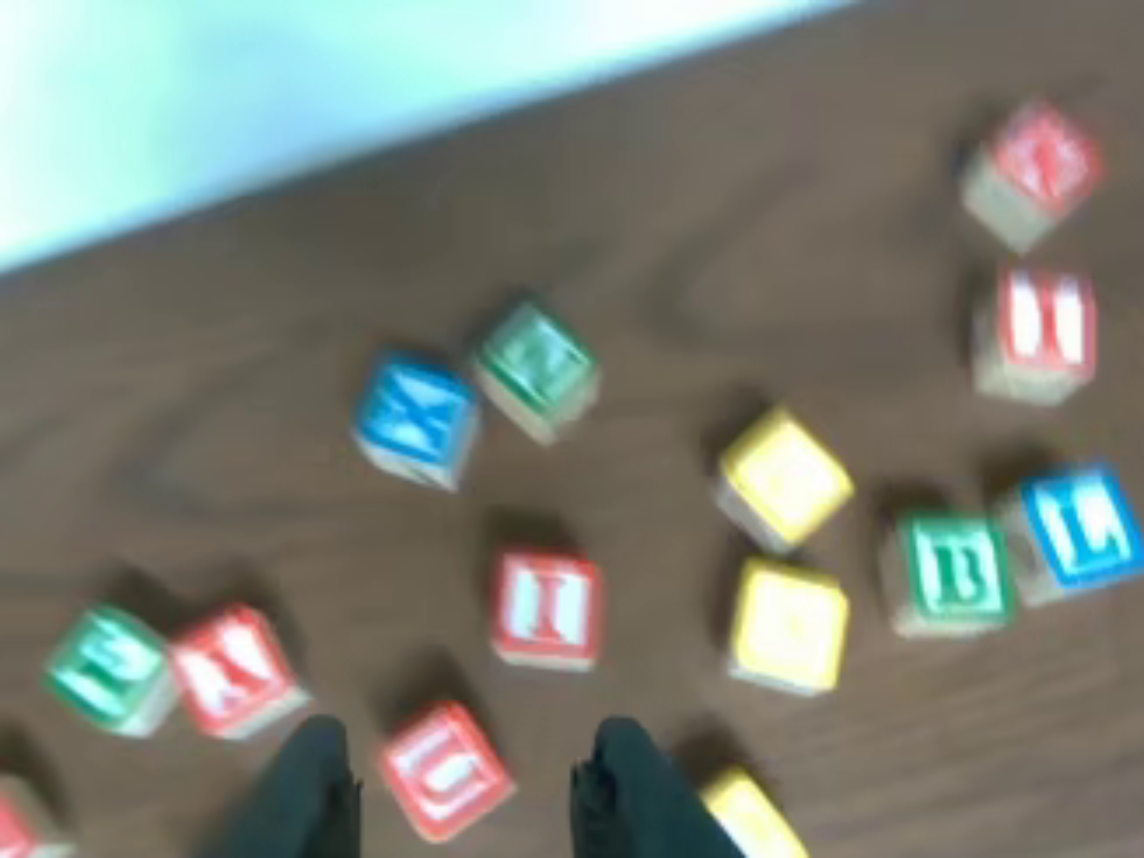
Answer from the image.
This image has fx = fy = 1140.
> 6 centimeters: is the red-lettered block near <544, 586> wider than that?
no
> How far does the yellow cube near <746, 796> sit from the red-lettered block near <544, 586>?
8.6 centimeters
> Quick one: is the red-lettered cube near <442, 768> under 4.6 centimeters wide?
yes
> What's the depth of the red-lettered cube near <442, 768> in this frame?
34.4 centimeters
